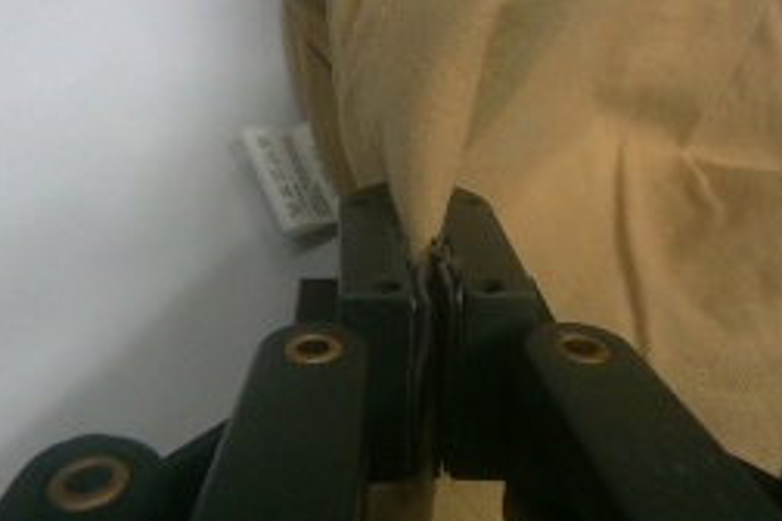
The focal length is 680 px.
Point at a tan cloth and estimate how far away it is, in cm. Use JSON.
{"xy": [693, 82], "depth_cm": 18.3}
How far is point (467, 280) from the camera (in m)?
0.084
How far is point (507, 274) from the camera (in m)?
0.086
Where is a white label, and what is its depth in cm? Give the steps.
Pixel: (290, 178)
Opposite edges: (261, 187), (322, 164)
Span in the image = sqrt((322 - 261)^2 + (187 - 164)^2) = 65 px
True span: about 1.5 cm
Distance from the camera = focal length * true span / span in the image = 680 * 1.5 / 65 = 15.7 cm
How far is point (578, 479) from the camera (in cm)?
6.1
